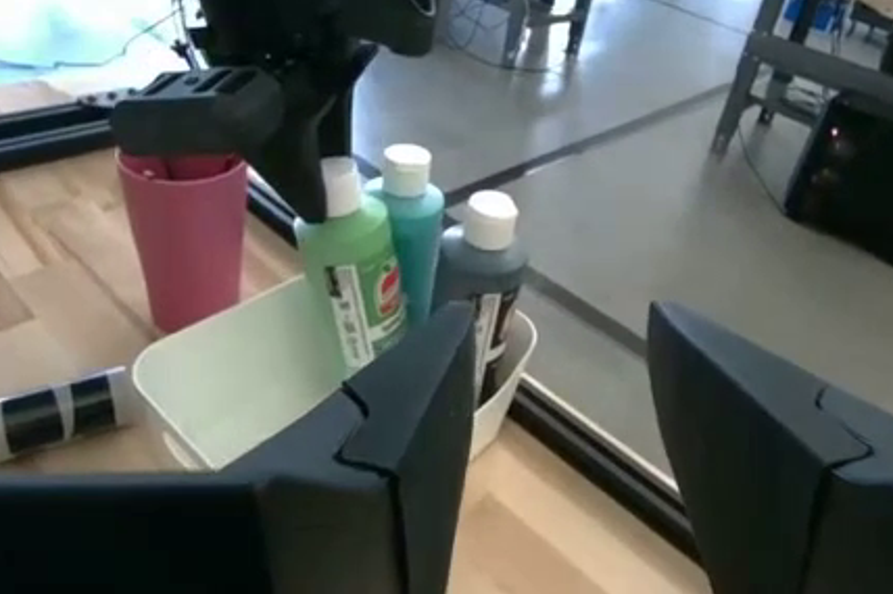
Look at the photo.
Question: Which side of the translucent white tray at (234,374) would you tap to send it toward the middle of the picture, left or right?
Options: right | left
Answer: left

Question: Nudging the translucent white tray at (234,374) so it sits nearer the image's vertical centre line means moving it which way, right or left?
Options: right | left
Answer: right

